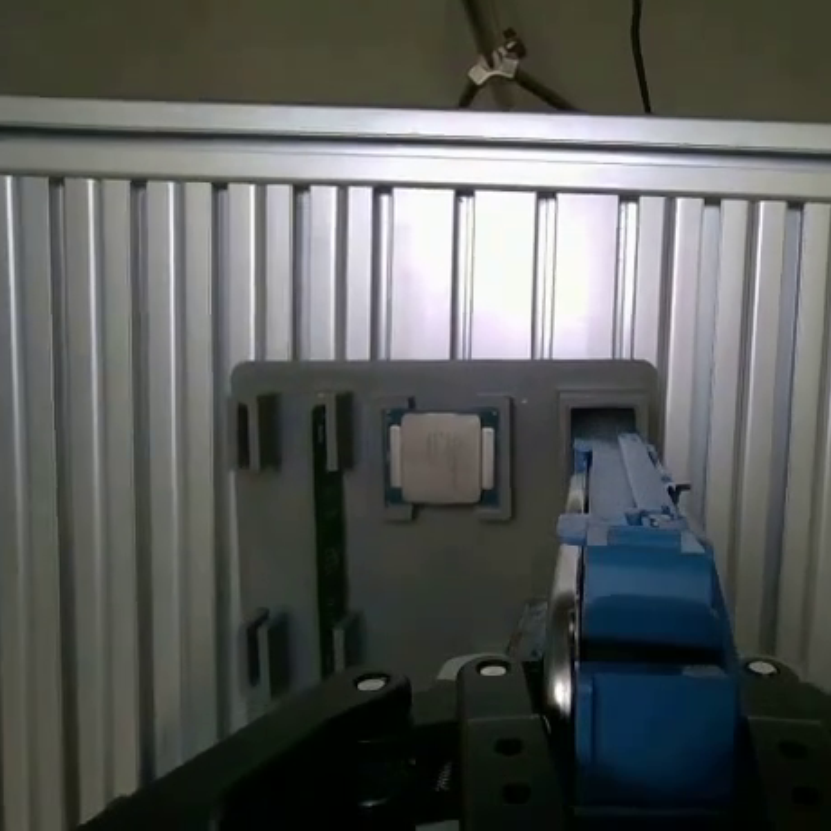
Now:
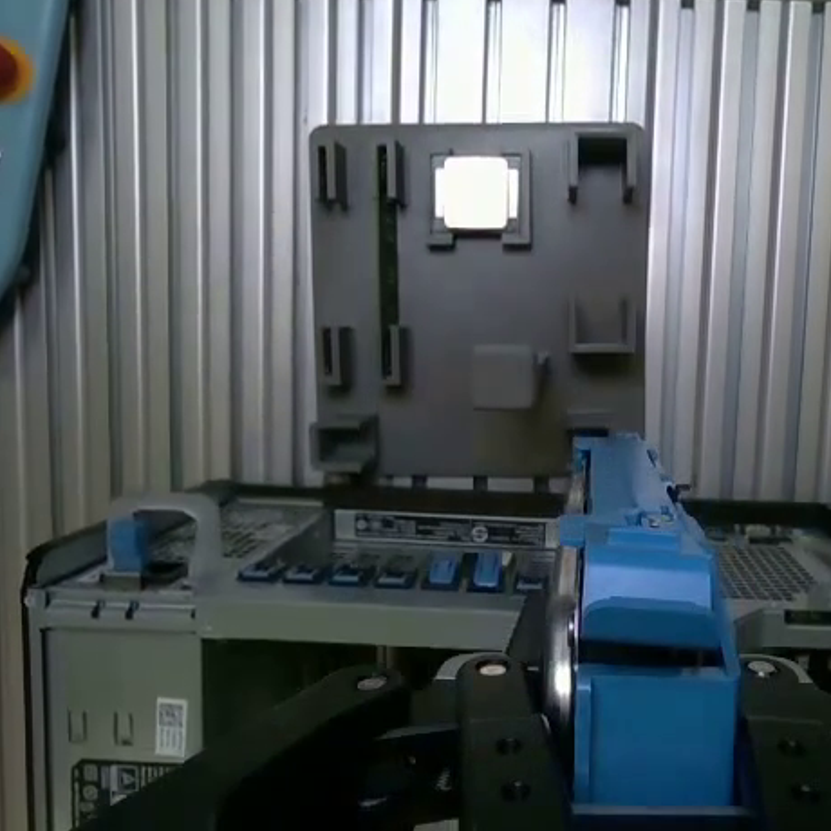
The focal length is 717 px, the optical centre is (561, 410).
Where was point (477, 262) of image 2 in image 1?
[445, 534]
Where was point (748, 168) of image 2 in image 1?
[790, 410]
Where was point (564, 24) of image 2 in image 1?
[554, 227]
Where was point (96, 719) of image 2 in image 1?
out of view
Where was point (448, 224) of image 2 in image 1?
[407, 497]
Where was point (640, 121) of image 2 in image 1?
[652, 353]
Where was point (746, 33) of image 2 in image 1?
[789, 240]
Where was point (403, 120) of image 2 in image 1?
[350, 351]
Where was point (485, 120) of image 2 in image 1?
[454, 351]
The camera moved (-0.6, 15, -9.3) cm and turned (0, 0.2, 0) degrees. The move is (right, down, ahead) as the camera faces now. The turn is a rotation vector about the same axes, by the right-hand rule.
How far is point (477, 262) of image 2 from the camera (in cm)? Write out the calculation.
Match in image 1: (445, 534)
Lens distortion: small
Corrected for the turn = (445, 534) rotated by (0, -0.2, 0) degrees = (442, 534)
Shift in y = 534 - 262 = 272 px
Pixels from centre = 534 - 410 = 124 px
Depth = (focal length * move down - pixels from centre * move ahead) / shift = (717 * 15 - 124 * (-9.3)) / 272 = (10755 - (-1153.2)) / 272 = 11908.2 / 272 = 43.8 cm
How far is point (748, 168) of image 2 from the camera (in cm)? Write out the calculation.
Match in image 1: (790, 410)
Lens distortion: small
Corrected for the turn = (790, 410) rotated by (0, -0.2, 0) degrees = (787, 410)
Shift in y = 410 - 168 = 242 px
Pixels from centre = 410 - 410 = 0 px
Depth = (focal length * move down - pixels from centre * move ahead) / shift = (717 * 15 - 0 * (-9.3)) / 242 = (10755 - 0) / 242 = 10755 / 242 = 44.4 cm
